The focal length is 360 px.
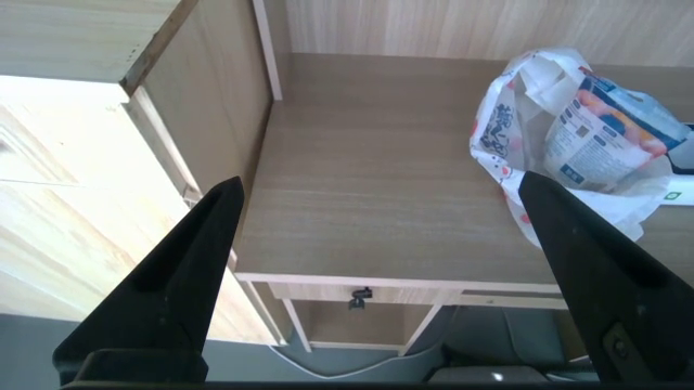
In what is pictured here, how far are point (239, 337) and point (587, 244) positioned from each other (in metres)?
1.000

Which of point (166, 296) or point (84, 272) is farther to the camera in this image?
point (84, 272)

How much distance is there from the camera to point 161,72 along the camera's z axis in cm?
31.1

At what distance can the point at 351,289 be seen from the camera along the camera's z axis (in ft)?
1.631

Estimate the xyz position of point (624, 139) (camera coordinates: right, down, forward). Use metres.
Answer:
(0.366, -0.081, 0.461)

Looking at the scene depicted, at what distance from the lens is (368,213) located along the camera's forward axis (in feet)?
1.665

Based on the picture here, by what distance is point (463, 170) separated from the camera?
1.827ft

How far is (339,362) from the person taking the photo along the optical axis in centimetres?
104.3

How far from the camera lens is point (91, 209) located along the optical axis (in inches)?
16.83

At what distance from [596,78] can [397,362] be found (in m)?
0.874

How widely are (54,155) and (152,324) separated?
36.6 centimetres

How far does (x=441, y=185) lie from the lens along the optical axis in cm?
53.8

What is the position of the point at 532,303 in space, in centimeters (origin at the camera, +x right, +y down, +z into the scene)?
(30.4, 16.5, 57.1)

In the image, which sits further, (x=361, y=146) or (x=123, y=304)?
(x=361, y=146)

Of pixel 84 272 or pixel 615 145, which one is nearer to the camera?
pixel 615 145

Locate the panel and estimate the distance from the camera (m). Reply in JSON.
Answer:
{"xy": [54, 206], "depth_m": 0.431}

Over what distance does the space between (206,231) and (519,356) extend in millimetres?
1205

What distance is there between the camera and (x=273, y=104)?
62.8 centimetres
